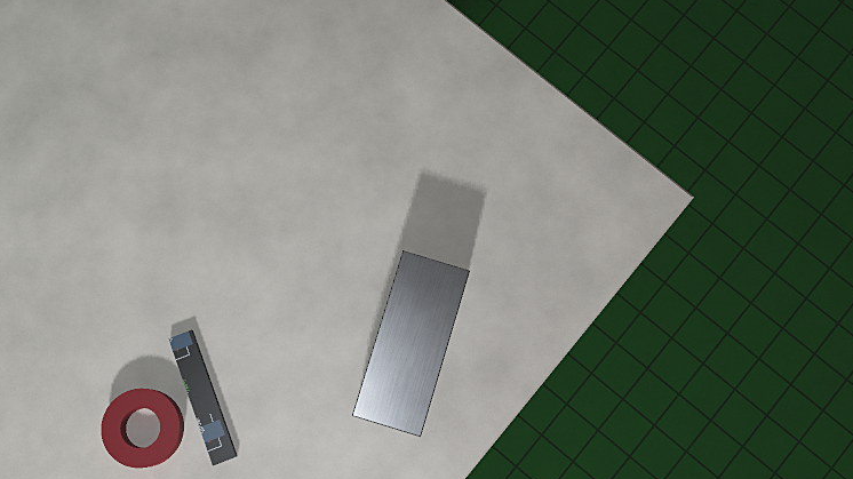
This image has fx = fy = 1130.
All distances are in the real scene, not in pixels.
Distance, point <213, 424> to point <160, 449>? 4.6 cm
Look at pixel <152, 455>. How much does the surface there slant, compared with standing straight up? 90°
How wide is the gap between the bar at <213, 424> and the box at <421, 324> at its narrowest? 10.0 cm
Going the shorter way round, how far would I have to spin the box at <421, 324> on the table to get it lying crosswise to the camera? 73°
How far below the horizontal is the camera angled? 80°
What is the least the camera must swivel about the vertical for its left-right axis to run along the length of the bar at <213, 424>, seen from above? 69°
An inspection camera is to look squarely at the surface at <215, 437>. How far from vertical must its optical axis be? 0°
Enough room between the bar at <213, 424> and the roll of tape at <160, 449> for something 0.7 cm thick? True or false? true
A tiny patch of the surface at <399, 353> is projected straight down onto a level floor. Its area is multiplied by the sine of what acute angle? 90°
